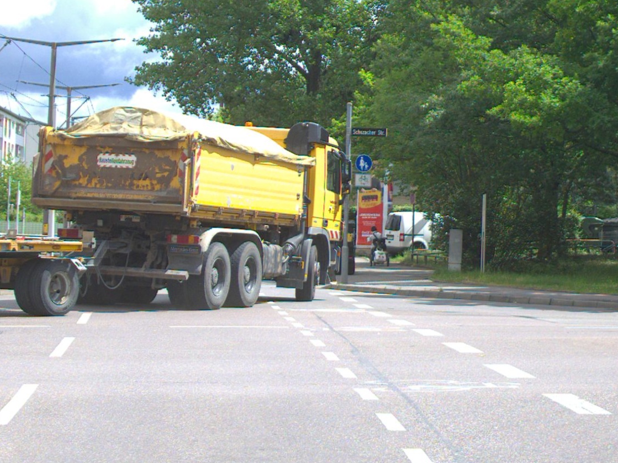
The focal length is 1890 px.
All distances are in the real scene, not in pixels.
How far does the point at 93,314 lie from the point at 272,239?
5.89m

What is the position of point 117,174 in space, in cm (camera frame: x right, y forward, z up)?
(-288, 2845, 85)

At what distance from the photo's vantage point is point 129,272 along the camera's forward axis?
94.1ft

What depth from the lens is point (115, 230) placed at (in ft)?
95.3

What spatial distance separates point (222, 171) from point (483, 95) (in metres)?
15.1

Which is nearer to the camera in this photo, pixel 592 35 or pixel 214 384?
pixel 214 384

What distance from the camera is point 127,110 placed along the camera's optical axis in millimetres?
28717

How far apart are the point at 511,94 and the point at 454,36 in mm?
9805

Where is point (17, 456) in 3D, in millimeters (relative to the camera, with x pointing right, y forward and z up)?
(-1688, 10991, -1300)

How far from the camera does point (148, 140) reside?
28147mm

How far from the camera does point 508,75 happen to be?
42.3 metres

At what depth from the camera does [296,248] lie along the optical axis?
32.2 m

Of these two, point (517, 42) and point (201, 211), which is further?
point (517, 42)

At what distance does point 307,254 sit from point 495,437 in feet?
67.5

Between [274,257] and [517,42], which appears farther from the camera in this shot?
[517,42]

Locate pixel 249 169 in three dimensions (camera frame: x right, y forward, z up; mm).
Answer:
(-931, 29649, 968)

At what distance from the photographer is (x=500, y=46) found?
42658 millimetres

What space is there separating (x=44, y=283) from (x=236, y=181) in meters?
4.55

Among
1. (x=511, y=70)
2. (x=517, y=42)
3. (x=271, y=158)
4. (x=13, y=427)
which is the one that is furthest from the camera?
(x=517, y=42)

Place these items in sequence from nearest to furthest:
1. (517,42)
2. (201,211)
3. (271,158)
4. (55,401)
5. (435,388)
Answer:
1. (55,401)
2. (435,388)
3. (201,211)
4. (271,158)
5. (517,42)

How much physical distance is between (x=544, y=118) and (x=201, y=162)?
586 inches

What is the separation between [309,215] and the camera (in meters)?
32.2

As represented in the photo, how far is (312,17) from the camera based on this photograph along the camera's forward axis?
79.2m
